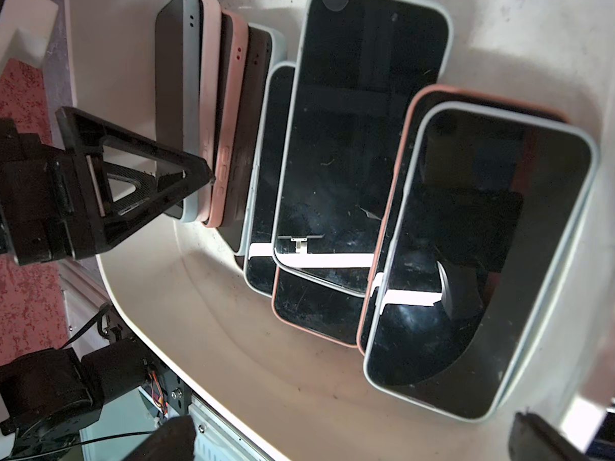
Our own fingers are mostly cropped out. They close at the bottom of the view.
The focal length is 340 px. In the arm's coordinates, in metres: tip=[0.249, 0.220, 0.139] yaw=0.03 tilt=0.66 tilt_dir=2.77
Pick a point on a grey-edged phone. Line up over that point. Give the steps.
Grey-edged phone: at (479, 254)
Where the gripper would land: (463, 311)
Gap right in the picture ~ 0.005 m
Gap up in the picture ~ 0.029 m
Picture right, in the arm's axes = (cos(yaw), sin(yaw)) = (cos(0.03), sin(0.03)) = (1.000, 0.030)
Picture up, in the arm's axes = (-sin(yaw), cos(yaw)) = (-0.030, 1.000)
Move = gap right * picture right + gap up * picture up = 0.005 * (1.000, 0.030) + 0.029 * (-0.030, 1.000) = (0.004, 0.029) m
Goal = tip + move = (0.249, 0.220) + (0.004, 0.029) = (0.253, 0.249) m
Length of the move = sqrt(0.004**2 + 0.029**2) = 0.029 m
Lined up before moving (within 0.02 m)? 0.029 >= 0.02, so no
